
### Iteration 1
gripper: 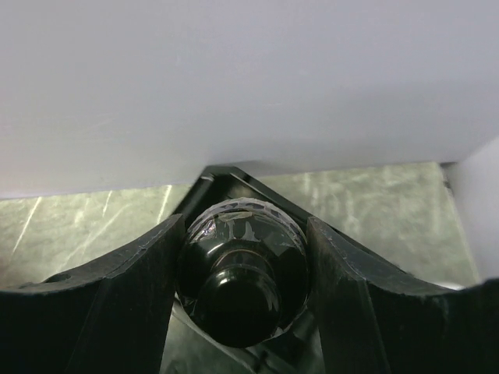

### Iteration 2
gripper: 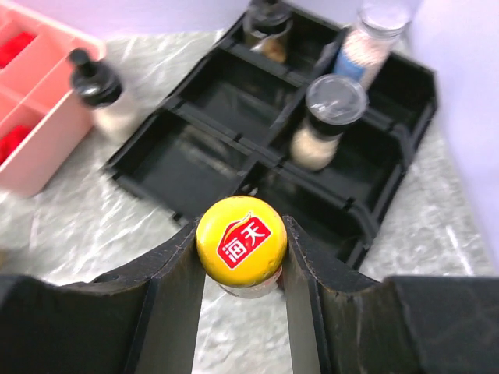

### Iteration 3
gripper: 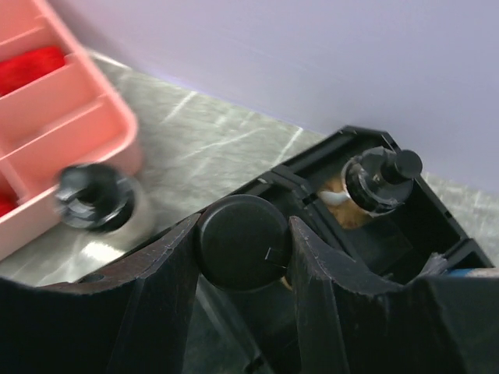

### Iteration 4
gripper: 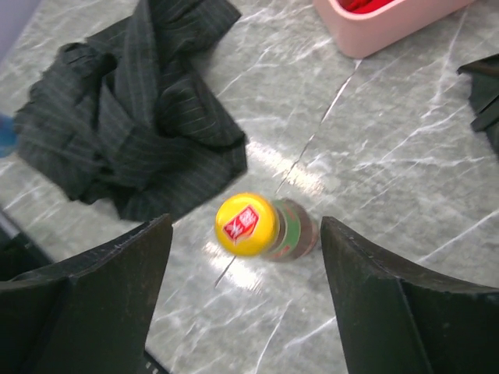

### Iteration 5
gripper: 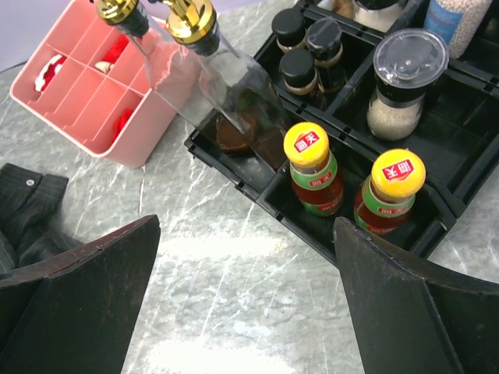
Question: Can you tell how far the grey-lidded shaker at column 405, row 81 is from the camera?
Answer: 0.276 m

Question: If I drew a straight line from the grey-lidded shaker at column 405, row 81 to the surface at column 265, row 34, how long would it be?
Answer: 0.313 m

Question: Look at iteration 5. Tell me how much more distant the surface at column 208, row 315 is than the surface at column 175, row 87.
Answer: 0.112 m

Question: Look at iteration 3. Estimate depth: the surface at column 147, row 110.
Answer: 0.387 m

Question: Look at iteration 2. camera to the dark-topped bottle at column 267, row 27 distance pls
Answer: 0.413 m

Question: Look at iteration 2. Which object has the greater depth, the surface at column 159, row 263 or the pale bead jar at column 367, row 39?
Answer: the pale bead jar at column 367, row 39

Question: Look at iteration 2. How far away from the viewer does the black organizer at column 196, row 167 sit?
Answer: 0.443 m

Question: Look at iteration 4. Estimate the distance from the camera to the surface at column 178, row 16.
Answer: 0.367 m

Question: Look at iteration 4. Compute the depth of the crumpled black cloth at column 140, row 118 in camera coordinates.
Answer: 0.299 m

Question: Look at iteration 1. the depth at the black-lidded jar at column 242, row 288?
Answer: 0.096 m

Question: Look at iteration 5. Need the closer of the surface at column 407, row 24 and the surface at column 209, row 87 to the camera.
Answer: the surface at column 209, row 87

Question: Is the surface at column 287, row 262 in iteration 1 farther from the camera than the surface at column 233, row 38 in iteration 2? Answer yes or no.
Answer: no

